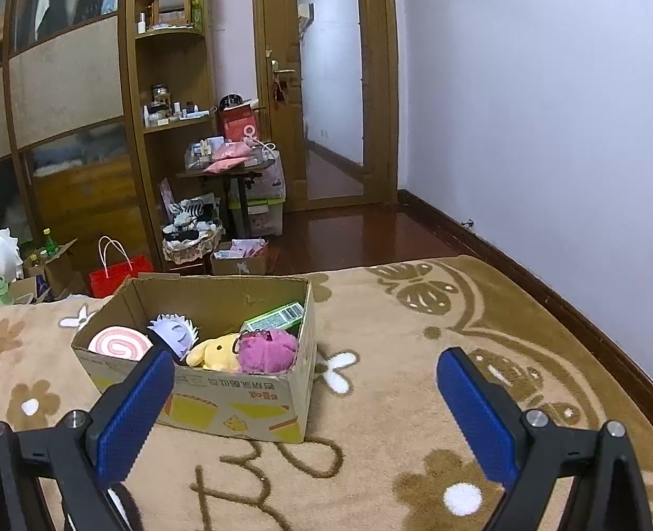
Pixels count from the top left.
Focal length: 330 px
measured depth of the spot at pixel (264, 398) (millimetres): 251
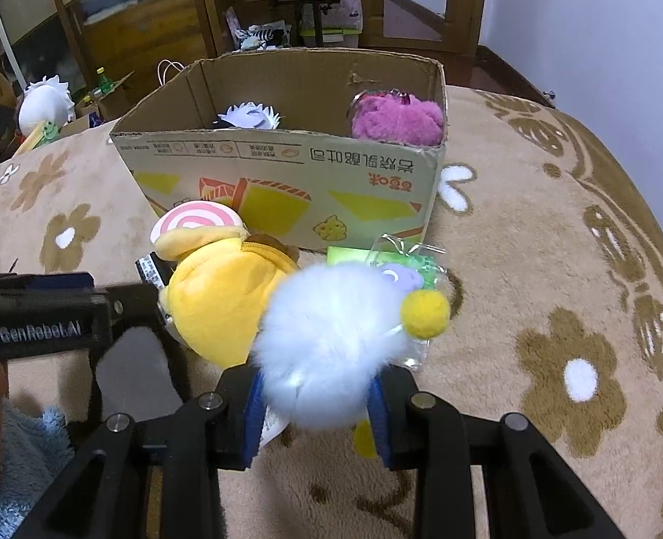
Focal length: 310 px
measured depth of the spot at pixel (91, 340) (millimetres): 94
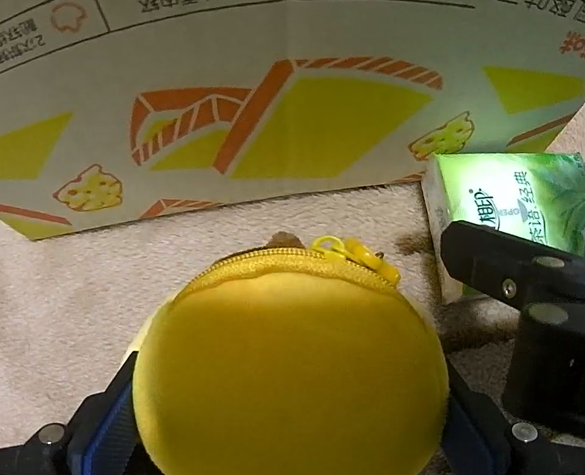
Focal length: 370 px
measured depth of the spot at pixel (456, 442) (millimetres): 78
